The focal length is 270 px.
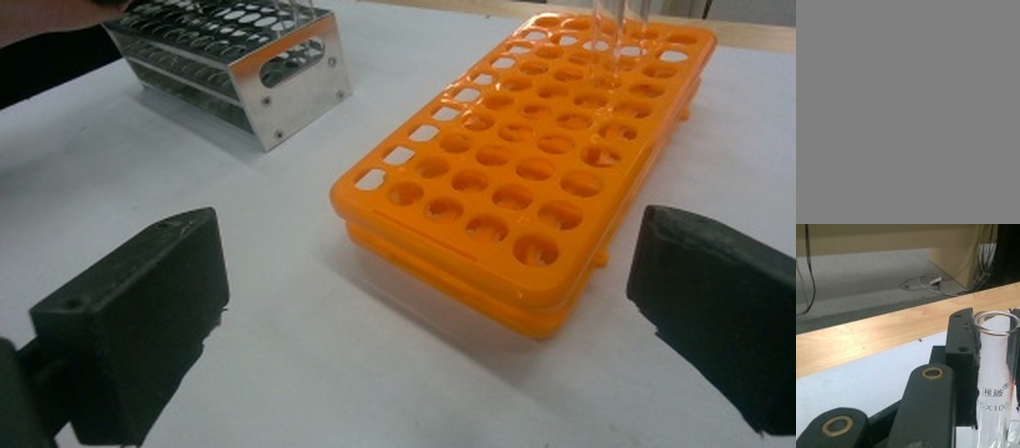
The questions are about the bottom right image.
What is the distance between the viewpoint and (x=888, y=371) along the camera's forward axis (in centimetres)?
32.1

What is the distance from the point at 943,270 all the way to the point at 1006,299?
165.0 cm

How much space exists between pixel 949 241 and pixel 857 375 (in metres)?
1.526

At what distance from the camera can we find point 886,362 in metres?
0.332

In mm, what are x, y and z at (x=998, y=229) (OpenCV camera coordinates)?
(473, -565, 1351)

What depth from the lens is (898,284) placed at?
1917mm

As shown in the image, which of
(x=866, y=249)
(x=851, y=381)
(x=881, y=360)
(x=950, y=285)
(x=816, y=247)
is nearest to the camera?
(x=851, y=381)

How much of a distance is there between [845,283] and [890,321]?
1.538 m

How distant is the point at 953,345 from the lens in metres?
0.084

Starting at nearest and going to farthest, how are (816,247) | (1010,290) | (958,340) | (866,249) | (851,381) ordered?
(958,340) < (851,381) < (1010,290) < (816,247) < (866,249)

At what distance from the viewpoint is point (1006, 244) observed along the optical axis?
4.318 ft

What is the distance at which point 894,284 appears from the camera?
1914mm

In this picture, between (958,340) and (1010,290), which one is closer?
(958,340)

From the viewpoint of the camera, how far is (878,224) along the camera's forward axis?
1.442 m

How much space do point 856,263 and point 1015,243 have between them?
4.122 ft

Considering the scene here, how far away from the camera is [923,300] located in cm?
176.5

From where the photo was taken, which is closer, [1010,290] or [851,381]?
[851,381]

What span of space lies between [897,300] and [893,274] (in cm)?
37.4

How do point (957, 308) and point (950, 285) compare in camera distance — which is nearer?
point (957, 308)

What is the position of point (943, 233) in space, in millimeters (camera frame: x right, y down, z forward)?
(216, -625, 1617)

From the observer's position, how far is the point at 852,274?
6.554ft

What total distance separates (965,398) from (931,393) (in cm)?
2.1

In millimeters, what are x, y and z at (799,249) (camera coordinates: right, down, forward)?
(-494, -405, 1375)
